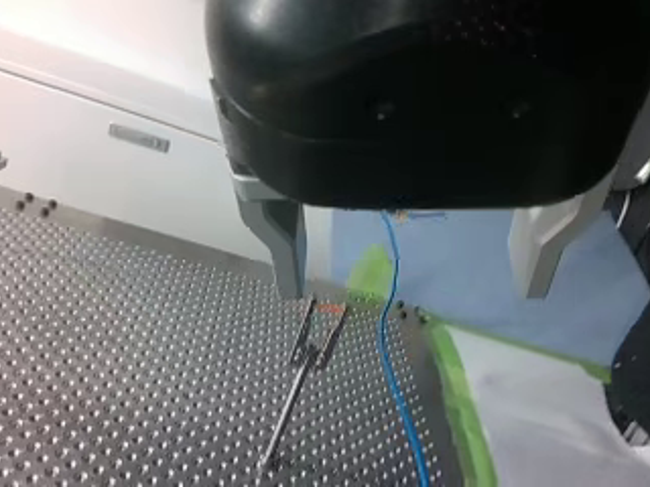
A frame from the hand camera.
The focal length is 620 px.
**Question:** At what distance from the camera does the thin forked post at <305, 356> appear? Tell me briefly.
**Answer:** I'd estimate 493mm.

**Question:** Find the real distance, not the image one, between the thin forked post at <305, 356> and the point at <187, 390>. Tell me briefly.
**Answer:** Just about 156mm.

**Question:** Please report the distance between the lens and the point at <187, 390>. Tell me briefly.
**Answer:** Depth: 588mm.

